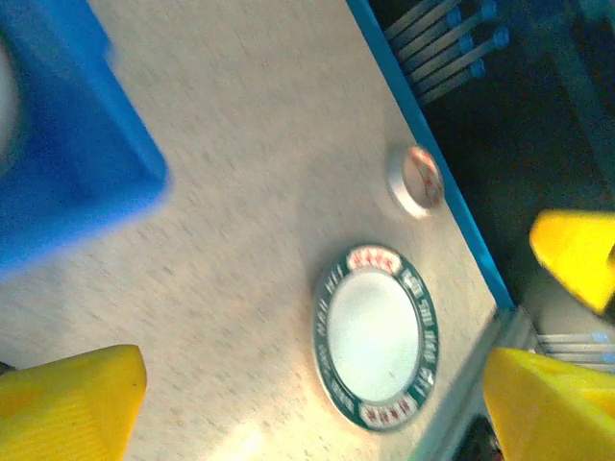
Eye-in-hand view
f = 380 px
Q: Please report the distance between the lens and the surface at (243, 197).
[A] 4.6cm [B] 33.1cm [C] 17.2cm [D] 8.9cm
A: B
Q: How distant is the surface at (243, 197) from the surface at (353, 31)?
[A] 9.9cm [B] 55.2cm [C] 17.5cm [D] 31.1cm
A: D
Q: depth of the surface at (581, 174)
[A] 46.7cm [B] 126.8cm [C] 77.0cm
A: A
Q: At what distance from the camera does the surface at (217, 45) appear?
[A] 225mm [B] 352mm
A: B
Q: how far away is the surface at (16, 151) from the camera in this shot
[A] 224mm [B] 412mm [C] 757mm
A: A
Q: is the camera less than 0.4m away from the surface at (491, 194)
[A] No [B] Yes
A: A
